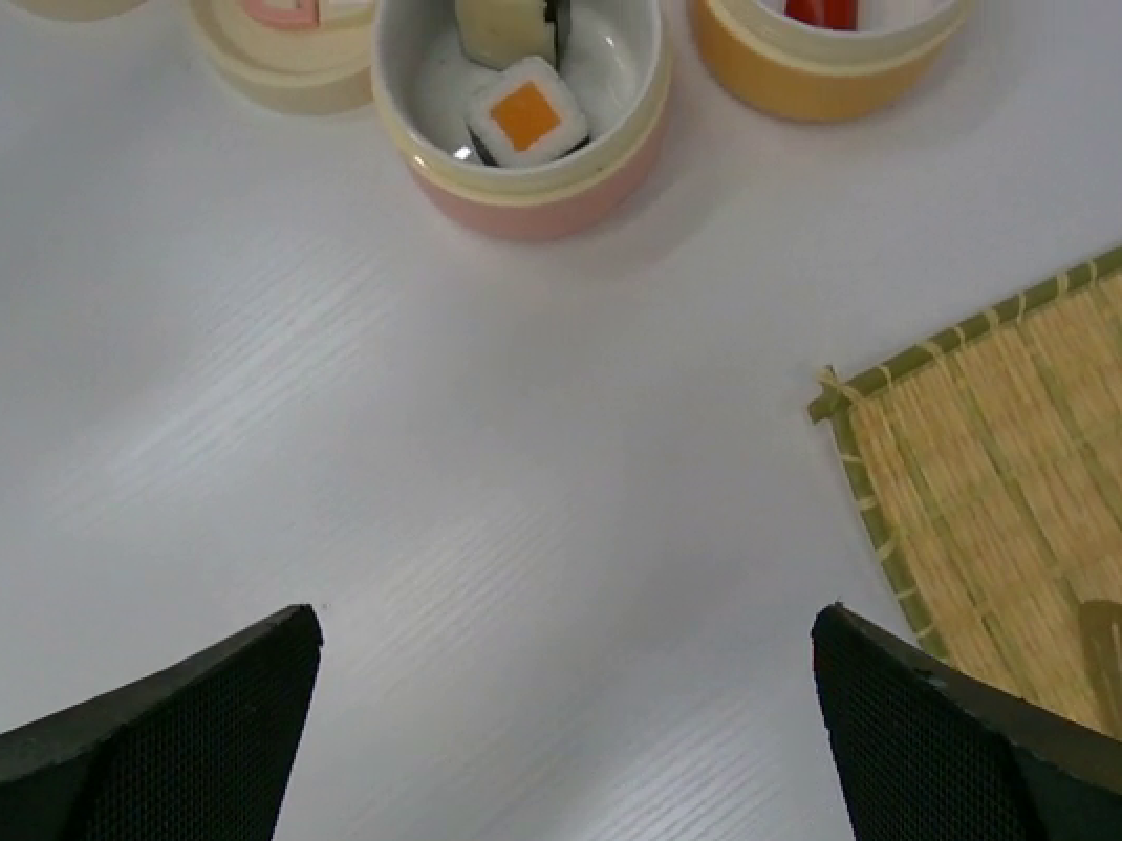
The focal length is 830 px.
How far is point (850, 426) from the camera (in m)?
0.32
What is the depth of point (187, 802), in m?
0.10
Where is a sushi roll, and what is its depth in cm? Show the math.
Position in the image: (527, 120)
Opposite edges: (471, 143), (571, 93)
Span in the image = √((571 - 471)² + (143 - 93)²) = 112 px
True span ≈ 4.3 cm
Distance from the camera = focal length × true span / span in the image = 830 × 4.3 / 112 = 31.9 cm
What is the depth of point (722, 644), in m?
0.33
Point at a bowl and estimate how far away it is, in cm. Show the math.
Position in the image: (797, 72)
Opposite edges: (703, 60), (934, 60)
Span in the image = 934 - 703 = 231 px
True span ≈ 9.1 cm
Distance from the camera = focal length × true span / span in the image = 830 × 9.1 / 231 = 32.7 cm
